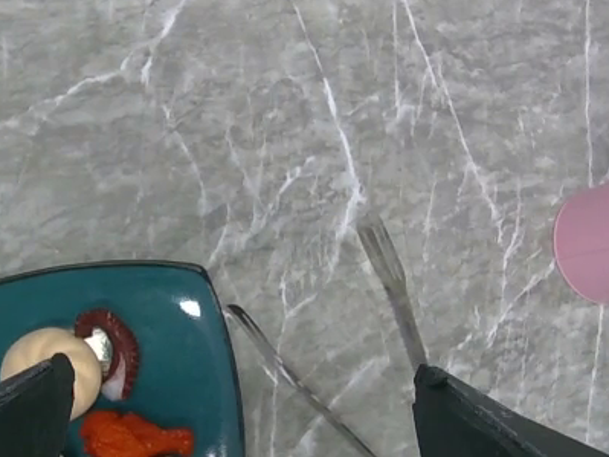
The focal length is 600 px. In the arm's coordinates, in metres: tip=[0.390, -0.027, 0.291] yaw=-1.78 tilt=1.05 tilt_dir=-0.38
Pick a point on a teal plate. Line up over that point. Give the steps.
Teal plate: pixel (208, 395)
Going straight down, the gripper lands at: (145, 384)
Error right in the image ≈ 0.042 m
Error up in the image ≈ -0.006 m
Image right, in the arm's axes = (cos(yaw), sin(yaw)) = (cos(-1.78), sin(-1.78)) = (-0.208, -0.978)
Image up, in the arm's axes = (-sin(yaw), cos(yaw)) = (0.978, -0.208)
Move = error right × image right + error up × image up = 0.042 × (-0.208, -0.978) + (-0.006) × (0.978, -0.208) = (-0.015, -0.040) m
New position = tip + move = (0.390, -0.027) + (-0.015, -0.040) = (0.375, -0.067) m
Distance to move = √((-0.015)² + (-0.040)²) = 0.043 m
Lined up to begin with (within 0.02 m)? 0.043 ≥ 0.02, so no
